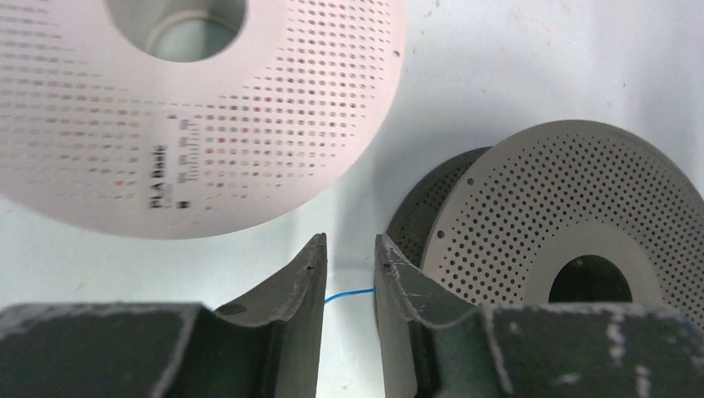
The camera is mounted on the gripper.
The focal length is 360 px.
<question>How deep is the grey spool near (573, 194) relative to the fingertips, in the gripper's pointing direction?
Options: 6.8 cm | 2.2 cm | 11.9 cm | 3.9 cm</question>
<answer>3.9 cm</answer>
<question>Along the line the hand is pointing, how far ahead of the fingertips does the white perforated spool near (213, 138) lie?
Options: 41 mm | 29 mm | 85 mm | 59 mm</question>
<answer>29 mm</answer>
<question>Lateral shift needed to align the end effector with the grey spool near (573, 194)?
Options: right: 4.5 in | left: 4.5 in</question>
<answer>right: 4.5 in</answer>
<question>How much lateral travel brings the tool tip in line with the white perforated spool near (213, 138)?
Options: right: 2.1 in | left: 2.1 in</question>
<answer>left: 2.1 in</answer>
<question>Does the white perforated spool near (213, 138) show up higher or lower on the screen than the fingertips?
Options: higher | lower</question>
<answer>higher</answer>
